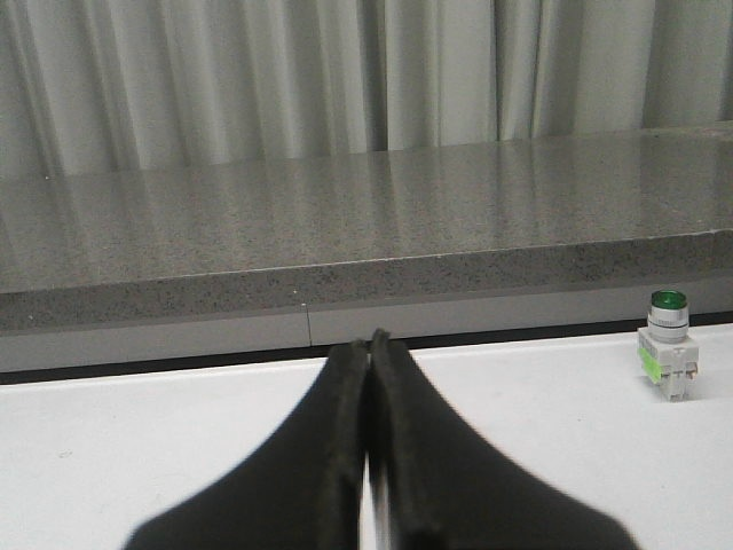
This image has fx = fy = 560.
closer to viewer point (535, 45) vs point (227, 508):
point (227, 508)
closer to viewer point (231, 392) vs point (418, 400):
point (418, 400)
closer to viewer point (442, 457) vs point (333, 144):
point (442, 457)
depth to point (510, 65):
42.1 inches
direct distance point (418, 400)–point (231, 392):
17.5 inches
real distance point (535, 45) to point (442, 457):
43.6 inches
